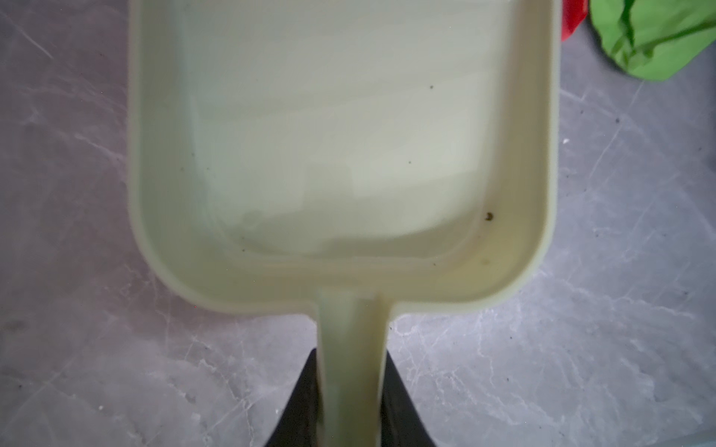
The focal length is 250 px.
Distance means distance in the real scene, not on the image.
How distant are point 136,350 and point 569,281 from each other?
0.27 m

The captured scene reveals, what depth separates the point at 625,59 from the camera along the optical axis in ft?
0.43

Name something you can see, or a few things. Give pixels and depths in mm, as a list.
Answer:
- dustpan [340,135]: 93 mm

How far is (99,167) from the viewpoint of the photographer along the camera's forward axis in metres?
0.14

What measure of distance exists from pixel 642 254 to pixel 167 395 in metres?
0.30

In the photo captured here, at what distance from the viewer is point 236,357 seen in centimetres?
15.1

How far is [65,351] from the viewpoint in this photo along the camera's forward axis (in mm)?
147

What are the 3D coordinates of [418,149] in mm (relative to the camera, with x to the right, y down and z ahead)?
(25, -23, 90)

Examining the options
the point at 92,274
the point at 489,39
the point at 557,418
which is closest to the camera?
the point at 489,39

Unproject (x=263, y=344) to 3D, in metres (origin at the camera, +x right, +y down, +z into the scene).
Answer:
(-0.051, 0.070, 0.151)

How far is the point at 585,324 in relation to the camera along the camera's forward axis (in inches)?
6.24

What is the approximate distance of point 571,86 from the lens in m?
0.14

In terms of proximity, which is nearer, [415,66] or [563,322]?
[415,66]

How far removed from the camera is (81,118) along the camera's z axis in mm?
132

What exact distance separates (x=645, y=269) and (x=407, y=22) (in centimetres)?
20.0

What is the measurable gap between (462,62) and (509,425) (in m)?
0.21

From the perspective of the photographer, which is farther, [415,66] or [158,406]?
[158,406]

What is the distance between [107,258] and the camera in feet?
0.46
